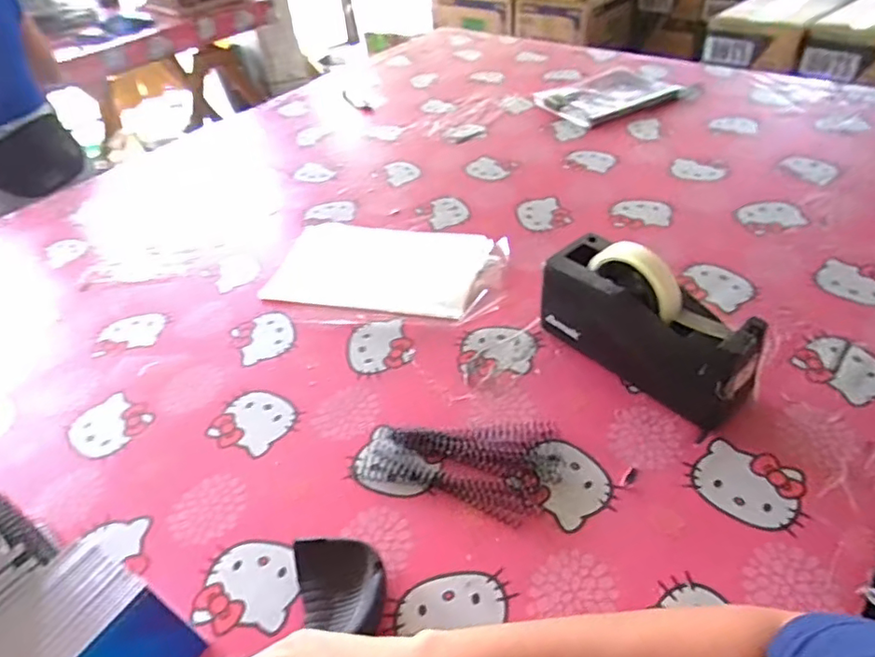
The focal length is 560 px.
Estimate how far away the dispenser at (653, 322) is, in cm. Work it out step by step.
Edge pixels: (546, 261), (751, 394)
Real size ≈ 23.3 cm
Apparent size = √((751 − 546)² + (394 − 261)²) = 244 px
Distance from the camera = focal length × real size / apparent size = 560 × 23.3 / 244 = 53.5 cm
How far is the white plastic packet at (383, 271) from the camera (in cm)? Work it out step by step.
Edge pixels: (282, 261), (498, 280)
Real size ≈ 28.1 cm
Apparent size = √((498 − 282)² + (280 − 261)²) = 217 px
Distance from the camera = focal length × real size / apparent size = 560 × 28.1 / 217 = 72.5 cm
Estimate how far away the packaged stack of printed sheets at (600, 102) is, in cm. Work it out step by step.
Edge pixels: (532, 96), (685, 88)
Real size ≈ 29.2 cm
Apparent size = √((685 − 532)² + (96 − 88)²) = 153 px
Distance from the camera = focal length × real size / apparent size = 560 × 29.2 / 153 = 106.9 cm
